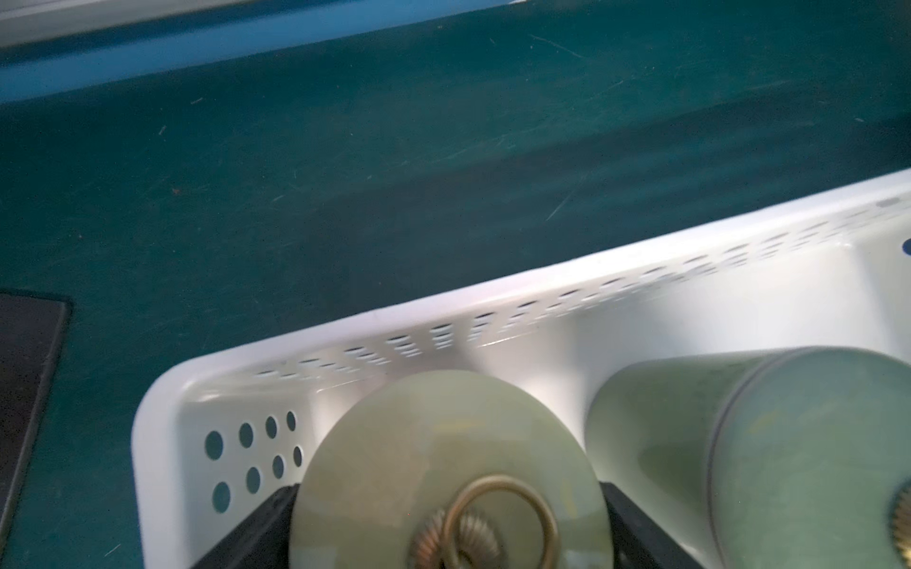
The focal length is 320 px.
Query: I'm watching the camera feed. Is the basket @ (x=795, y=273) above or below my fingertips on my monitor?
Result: above
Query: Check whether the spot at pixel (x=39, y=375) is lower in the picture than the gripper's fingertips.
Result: no
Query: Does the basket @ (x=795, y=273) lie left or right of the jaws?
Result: right
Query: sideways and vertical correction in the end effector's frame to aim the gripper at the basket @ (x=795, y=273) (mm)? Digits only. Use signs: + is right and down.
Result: 186, -27
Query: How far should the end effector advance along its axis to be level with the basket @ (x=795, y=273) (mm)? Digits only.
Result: 98
